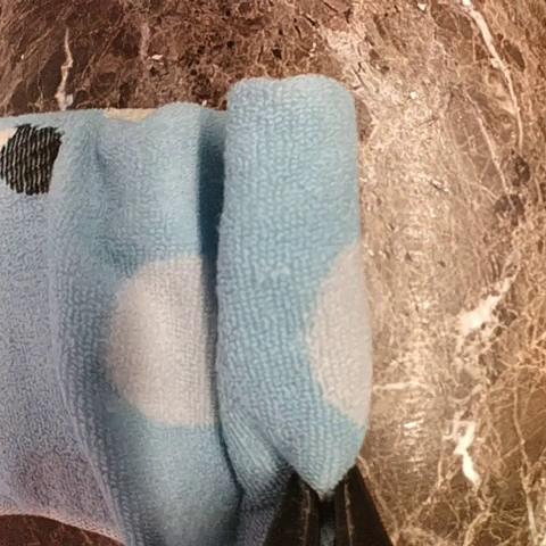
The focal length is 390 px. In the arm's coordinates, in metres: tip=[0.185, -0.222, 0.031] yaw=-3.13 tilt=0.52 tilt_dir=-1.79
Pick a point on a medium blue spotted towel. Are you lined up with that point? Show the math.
Medium blue spotted towel: at (166, 334)
Where the gripper would land: (318, 453)
Offset right in the picture: about -0.038 m
Offset up in the picture: about 0.040 m
Picture right, in the arm's axes = (cos(yaw), sin(yaw)) = (cos(-3.13), sin(-3.13)) = (-1.000, -0.012)
Picture up, in the arm's axes = (-sin(yaw), cos(yaw)) = (0.012, -1.000)
Move = offset right * picture right + offset up * picture up = -0.038 * (-1.000, -0.012) + 0.040 * (0.012, -1.000) = (0.038, -0.040) m
Goal = tip + move = (0.185, -0.222) + (0.038, -0.040) = (0.223, -0.262) m
Length of the move = sqrt(0.038^2 + (-0.040)^2) = 0.055 m
Lined up (within 0.02 m)? 0.055 >= 0.02, so no
